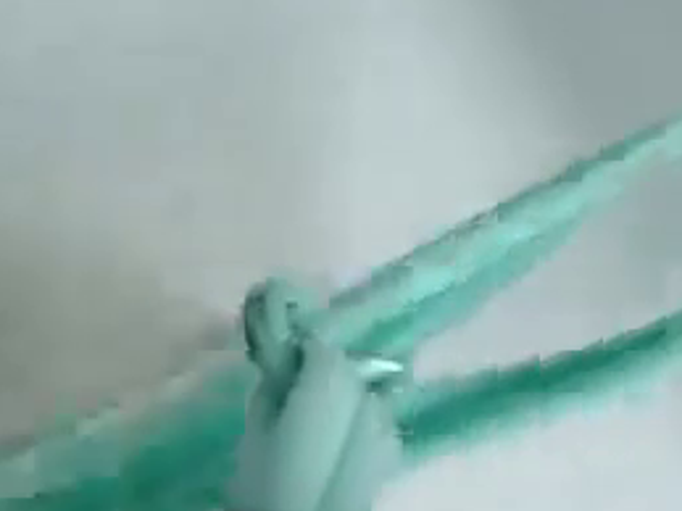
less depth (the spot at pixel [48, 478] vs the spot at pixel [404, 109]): The spot at pixel [48, 478].
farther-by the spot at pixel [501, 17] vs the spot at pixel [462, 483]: 79 mm.
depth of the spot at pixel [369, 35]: 437 mm.
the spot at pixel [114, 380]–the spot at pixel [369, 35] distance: 163 mm.
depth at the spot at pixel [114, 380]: 352 mm.
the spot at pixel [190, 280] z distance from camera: 374 mm.
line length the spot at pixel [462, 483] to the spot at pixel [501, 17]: 184 mm.
